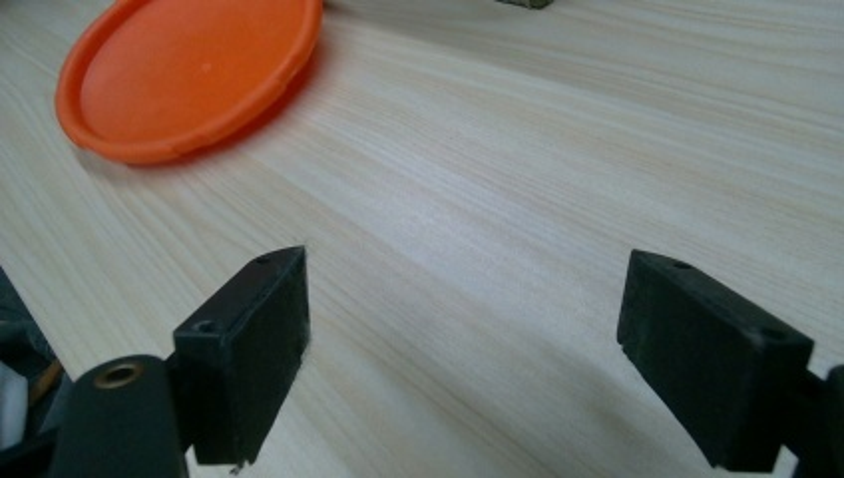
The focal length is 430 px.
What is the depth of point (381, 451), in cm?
12.1
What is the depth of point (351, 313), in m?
0.146
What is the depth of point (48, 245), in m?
0.198
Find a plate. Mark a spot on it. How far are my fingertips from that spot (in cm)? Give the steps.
Where the fingertips would meet: at (455, 264), depth ~ 11.2 cm
Plate: at (188, 76), depth ~ 23.7 cm
Forward = object depth - fingertip depth = 23.7 - 11.2 = 12.5 cm
Right of the fingertips ~ -13.8 cm
Down from the fingertips ~ -9.6 cm
Total distance = sqrt(forward**2 + right**2 + down**2) = sqrt(12.5**2 + (-13.8)**2 + (-9.6)**2) = 20.9 cm
